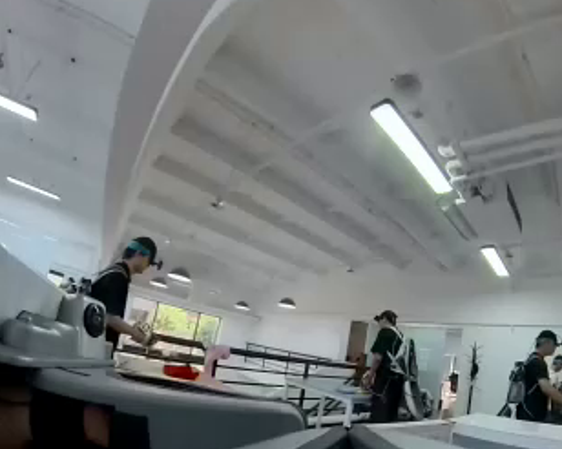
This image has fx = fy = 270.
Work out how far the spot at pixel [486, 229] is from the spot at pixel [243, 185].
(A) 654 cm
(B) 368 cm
B
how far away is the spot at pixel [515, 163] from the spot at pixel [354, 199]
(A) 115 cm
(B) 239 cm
B
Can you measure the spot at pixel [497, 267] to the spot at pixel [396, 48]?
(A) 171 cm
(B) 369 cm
B
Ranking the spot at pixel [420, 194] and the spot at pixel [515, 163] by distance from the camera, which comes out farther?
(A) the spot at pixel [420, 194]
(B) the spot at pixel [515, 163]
A
